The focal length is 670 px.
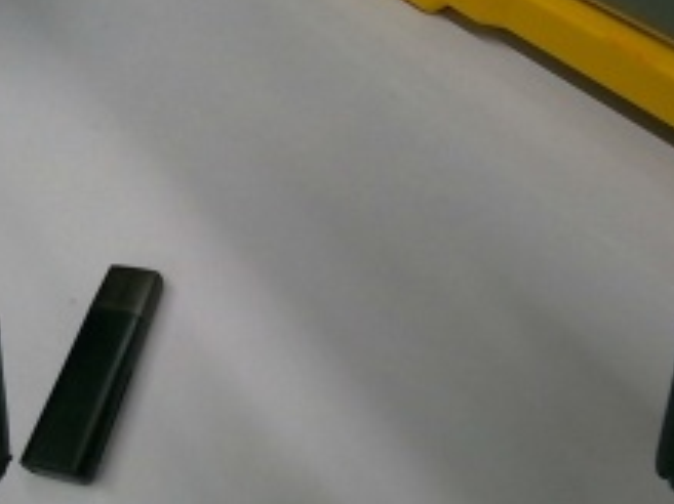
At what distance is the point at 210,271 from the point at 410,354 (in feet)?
0.202

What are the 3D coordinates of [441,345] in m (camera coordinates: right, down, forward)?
(0.027, 0.025, 0.177)

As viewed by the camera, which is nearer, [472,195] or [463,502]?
[463,502]

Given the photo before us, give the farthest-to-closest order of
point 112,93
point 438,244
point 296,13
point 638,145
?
point 296,13 → point 112,93 → point 638,145 → point 438,244

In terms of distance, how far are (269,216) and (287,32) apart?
0.288 feet

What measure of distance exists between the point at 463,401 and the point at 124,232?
4.36 inches

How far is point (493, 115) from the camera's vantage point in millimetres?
225

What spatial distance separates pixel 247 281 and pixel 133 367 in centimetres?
4.0

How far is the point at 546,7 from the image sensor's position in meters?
0.222

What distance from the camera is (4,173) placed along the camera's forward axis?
0.714 ft

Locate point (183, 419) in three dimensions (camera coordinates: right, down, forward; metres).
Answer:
(-0.039, 0.043, 0.165)

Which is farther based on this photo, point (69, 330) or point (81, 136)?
point (81, 136)

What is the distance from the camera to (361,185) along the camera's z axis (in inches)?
8.23

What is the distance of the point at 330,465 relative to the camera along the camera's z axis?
0.520 ft

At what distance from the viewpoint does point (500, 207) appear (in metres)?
0.203

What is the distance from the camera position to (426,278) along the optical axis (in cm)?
18.9

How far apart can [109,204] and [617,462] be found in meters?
0.159

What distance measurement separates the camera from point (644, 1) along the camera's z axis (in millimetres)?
205

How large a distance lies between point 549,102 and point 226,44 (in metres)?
0.116

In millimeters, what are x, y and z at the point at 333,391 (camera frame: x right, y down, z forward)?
(-1, 36, 169)

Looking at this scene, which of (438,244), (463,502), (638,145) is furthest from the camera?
(638,145)

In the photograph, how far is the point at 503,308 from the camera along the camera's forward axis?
183 mm
